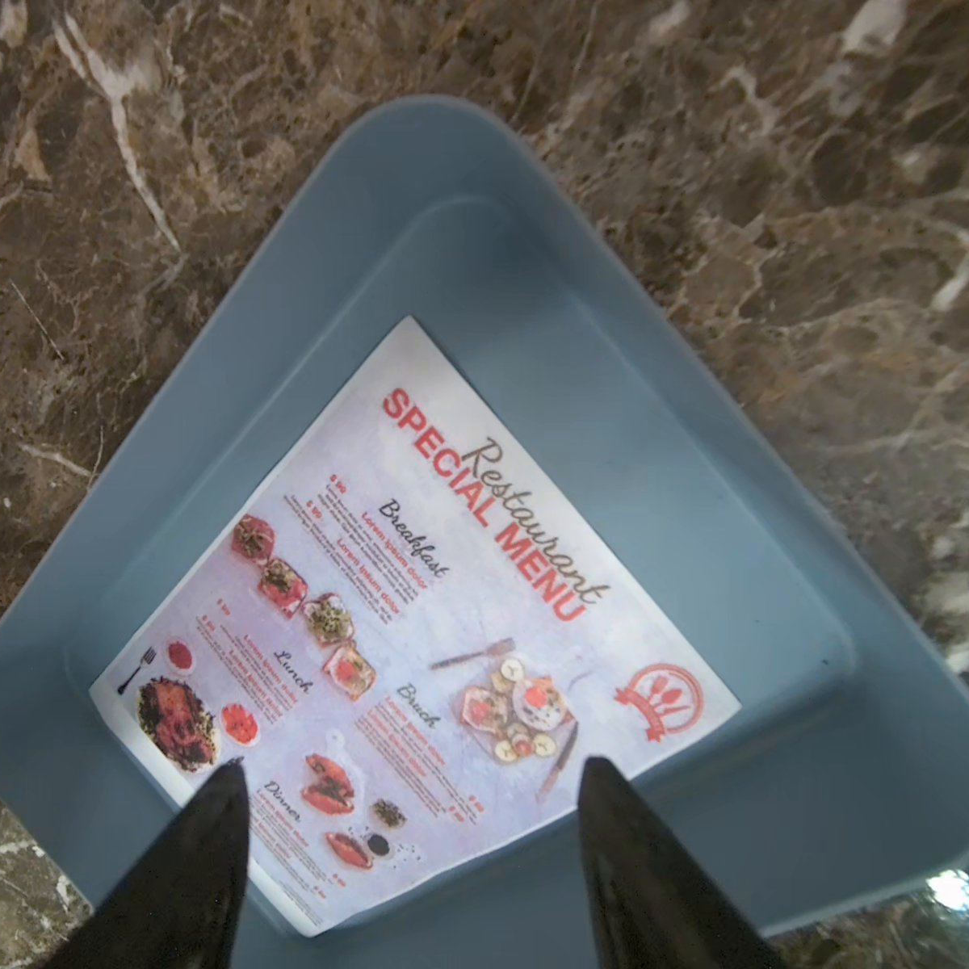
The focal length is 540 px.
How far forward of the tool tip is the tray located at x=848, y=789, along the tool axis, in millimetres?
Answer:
24
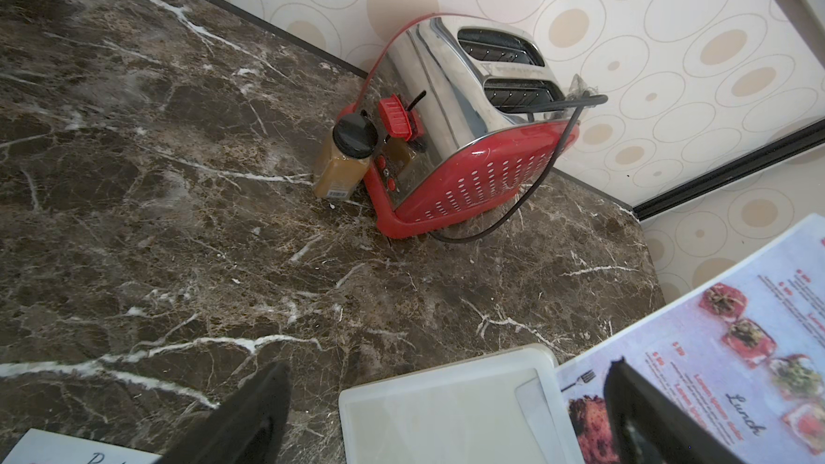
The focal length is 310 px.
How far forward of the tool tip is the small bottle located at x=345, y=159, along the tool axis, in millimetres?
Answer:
234
